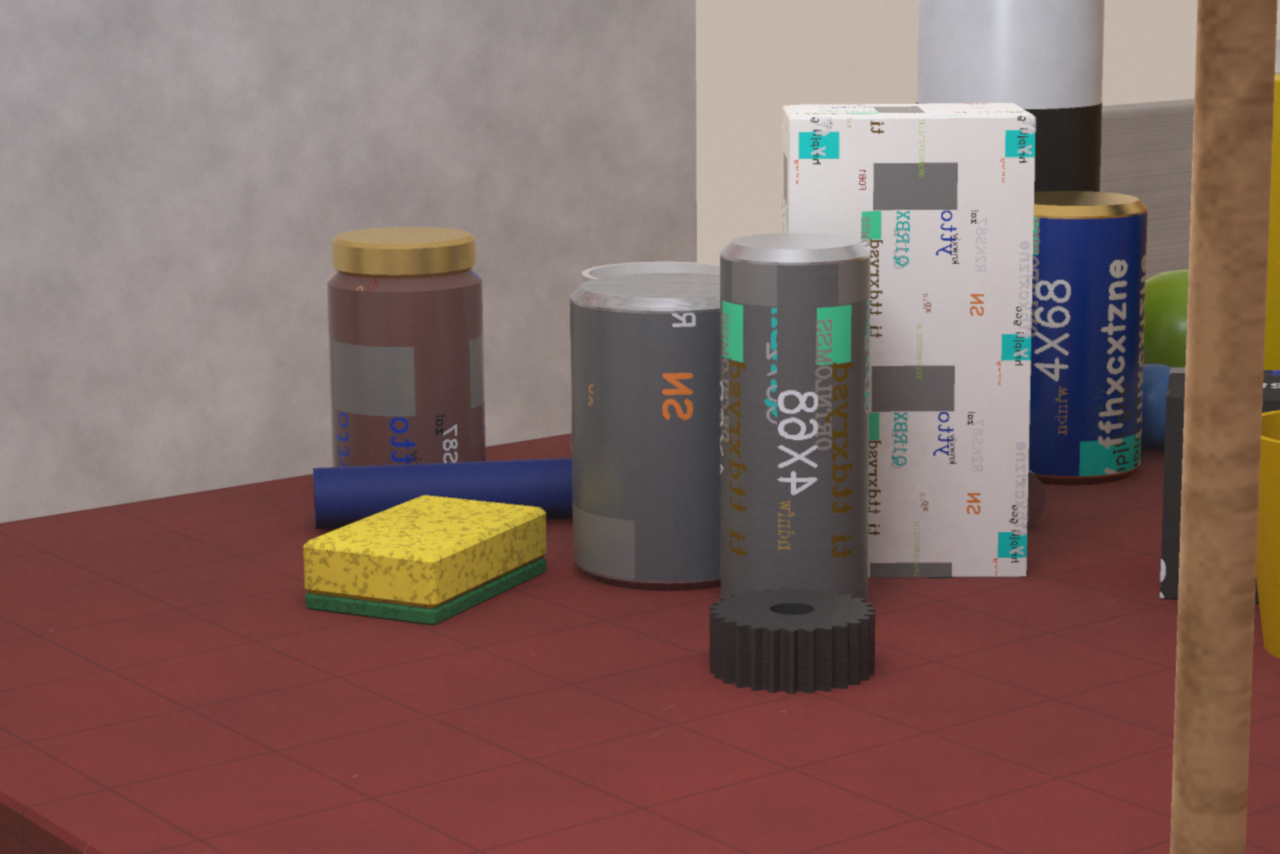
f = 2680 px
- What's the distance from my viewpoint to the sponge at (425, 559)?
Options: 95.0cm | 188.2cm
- 95.0cm
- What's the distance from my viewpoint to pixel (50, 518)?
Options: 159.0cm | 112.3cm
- 112.3cm
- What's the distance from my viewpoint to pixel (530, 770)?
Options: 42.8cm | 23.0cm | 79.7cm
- 79.7cm
